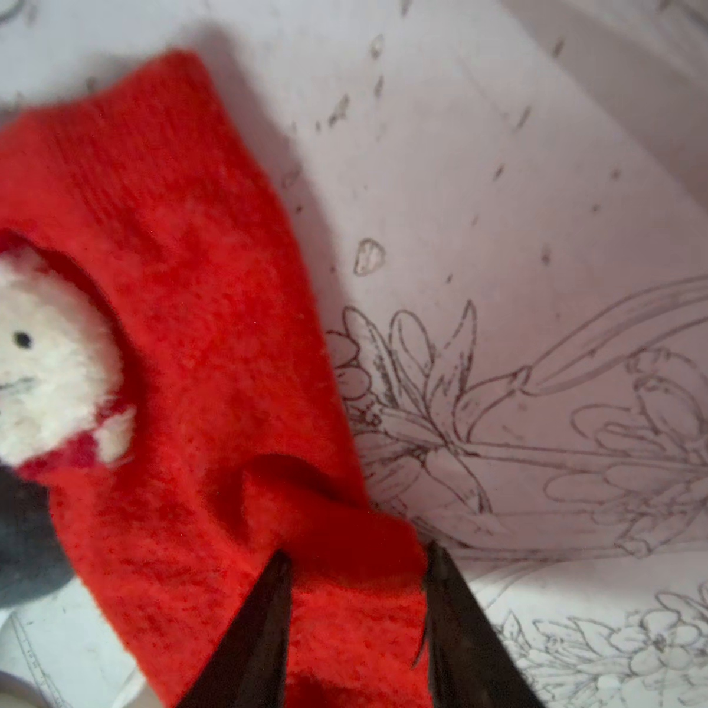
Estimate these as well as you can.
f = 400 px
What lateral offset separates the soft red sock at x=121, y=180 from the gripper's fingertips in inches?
1.5 in left
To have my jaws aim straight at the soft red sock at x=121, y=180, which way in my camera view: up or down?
up
